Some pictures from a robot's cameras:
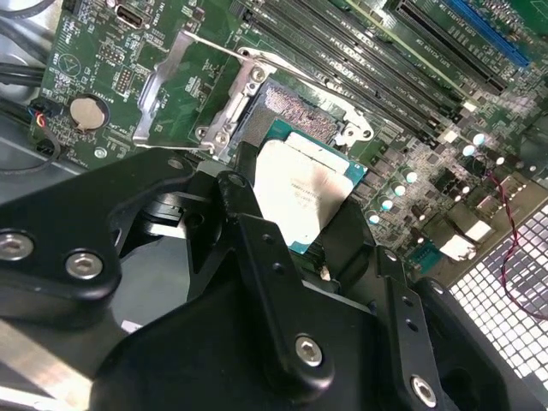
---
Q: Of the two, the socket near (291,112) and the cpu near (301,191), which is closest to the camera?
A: cpu
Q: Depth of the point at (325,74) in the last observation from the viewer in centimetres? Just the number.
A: 20.7
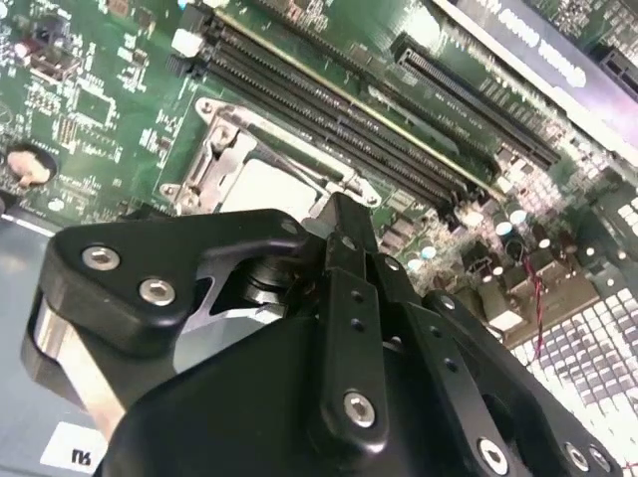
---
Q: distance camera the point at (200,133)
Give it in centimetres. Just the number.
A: 19.2
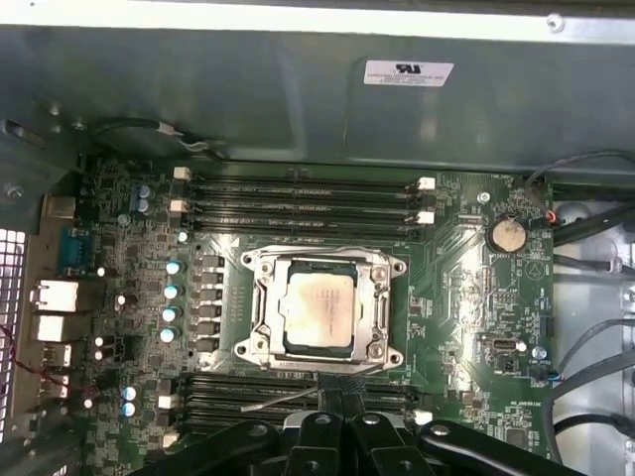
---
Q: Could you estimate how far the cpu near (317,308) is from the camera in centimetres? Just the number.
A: 23.9
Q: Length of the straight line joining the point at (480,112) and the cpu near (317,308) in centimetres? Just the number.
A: 13.8
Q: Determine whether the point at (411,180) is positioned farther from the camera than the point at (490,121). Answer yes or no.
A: Yes
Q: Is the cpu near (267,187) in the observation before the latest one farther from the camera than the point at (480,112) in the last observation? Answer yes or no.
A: Yes
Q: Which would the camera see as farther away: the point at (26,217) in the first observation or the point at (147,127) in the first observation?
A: point at (147,127) in the first observation
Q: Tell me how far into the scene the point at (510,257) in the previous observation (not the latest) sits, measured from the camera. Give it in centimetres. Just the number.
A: 22.8
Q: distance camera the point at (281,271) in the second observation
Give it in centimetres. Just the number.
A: 11.3
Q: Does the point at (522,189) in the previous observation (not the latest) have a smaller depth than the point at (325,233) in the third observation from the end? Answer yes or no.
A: No
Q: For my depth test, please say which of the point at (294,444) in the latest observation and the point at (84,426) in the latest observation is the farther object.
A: point at (84,426) in the latest observation
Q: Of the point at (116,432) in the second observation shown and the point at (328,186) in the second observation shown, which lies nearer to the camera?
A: point at (116,432) in the second observation shown
